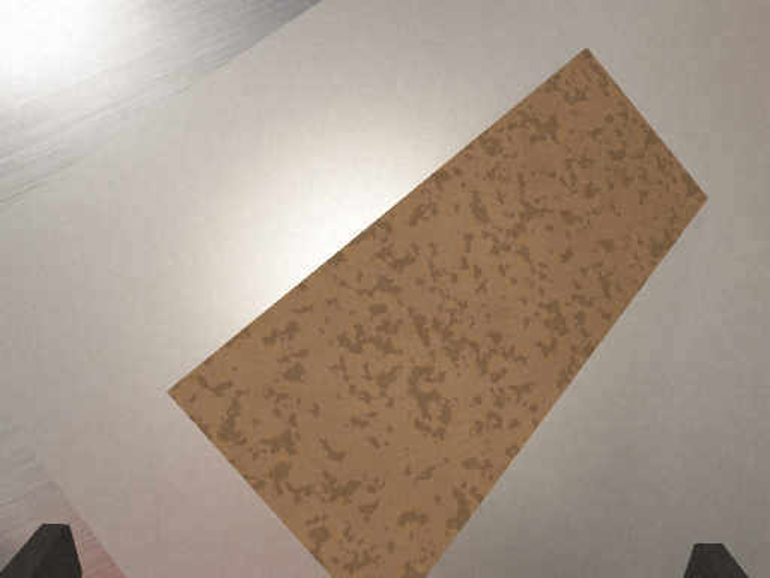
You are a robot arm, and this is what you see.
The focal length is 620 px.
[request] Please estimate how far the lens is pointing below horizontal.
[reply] about 85 degrees
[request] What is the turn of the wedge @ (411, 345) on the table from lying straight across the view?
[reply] about 41 degrees
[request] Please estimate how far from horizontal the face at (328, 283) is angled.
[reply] about 27 degrees
